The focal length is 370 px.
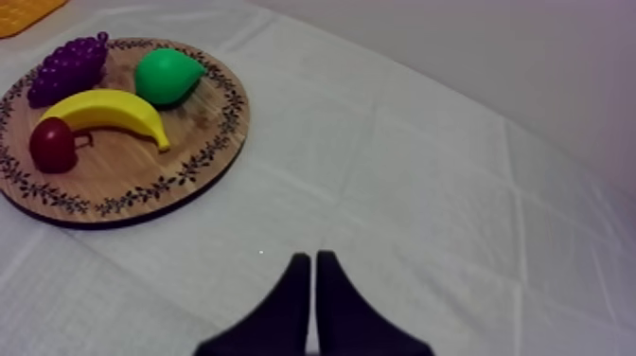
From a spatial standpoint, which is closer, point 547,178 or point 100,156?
point 100,156

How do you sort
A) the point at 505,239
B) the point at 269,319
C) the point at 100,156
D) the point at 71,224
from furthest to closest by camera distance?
the point at 505,239 → the point at 100,156 → the point at 71,224 → the point at 269,319

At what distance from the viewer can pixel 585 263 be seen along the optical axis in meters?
0.390

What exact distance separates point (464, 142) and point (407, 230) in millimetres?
207

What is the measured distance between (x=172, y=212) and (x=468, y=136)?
1.329ft

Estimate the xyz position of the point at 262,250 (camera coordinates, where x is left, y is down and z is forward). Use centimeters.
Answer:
(5.3, 5.7, 29.1)

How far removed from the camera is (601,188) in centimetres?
54.3

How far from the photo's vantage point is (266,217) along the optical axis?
315 mm

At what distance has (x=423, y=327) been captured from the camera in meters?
0.278

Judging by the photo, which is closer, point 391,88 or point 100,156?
point 100,156

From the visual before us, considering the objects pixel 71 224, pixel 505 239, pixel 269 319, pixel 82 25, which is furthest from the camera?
pixel 82 25

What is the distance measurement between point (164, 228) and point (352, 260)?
0.161m

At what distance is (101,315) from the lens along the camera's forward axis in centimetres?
21.5

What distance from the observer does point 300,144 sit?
0.392 m

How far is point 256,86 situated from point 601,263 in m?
0.528

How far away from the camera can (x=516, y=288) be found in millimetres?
332

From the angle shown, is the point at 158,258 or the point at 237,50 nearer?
the point at 158,258

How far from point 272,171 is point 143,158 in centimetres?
12.6

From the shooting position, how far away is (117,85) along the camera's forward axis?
0.379m

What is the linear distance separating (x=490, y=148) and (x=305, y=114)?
27.7 centimetres

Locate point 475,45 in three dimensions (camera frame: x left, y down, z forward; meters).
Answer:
(-0.243, -0.221, 0.547)

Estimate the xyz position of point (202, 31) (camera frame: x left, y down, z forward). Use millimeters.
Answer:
(193, -226, 507)

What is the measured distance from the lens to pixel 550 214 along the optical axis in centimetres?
44.0
